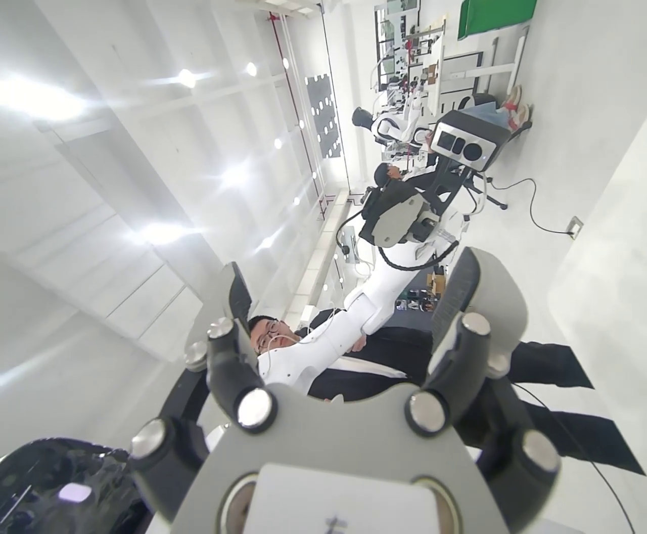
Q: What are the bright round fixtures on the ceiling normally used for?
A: lighting the room
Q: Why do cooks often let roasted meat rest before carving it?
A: Resting helps the meat keep more of its juices when it is cut.
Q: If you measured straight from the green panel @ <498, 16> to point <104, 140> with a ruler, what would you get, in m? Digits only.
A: 4.90
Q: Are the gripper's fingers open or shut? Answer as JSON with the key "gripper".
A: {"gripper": "open"}
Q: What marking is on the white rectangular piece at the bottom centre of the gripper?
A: It is mostly plain white with a small dark mark near the bottom of the photo.
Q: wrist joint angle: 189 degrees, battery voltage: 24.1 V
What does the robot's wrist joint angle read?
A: 189 degrees
